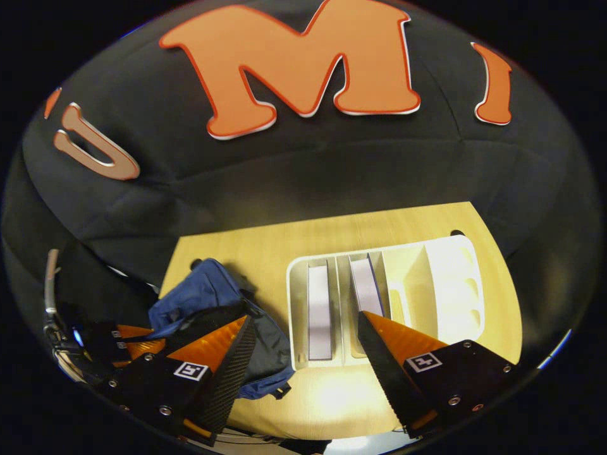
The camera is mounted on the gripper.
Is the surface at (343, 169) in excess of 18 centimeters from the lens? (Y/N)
Y
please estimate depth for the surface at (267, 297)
48.1 centimeters
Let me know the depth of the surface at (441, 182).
45.2 centimeters
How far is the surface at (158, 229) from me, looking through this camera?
57.7 centimeters
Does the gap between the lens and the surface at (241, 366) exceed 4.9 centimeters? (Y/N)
Y
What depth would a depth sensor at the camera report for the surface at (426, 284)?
30.8 centimeters
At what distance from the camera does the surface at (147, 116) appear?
21.4 centimeters
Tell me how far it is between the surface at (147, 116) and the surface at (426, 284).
59.9 centimeters
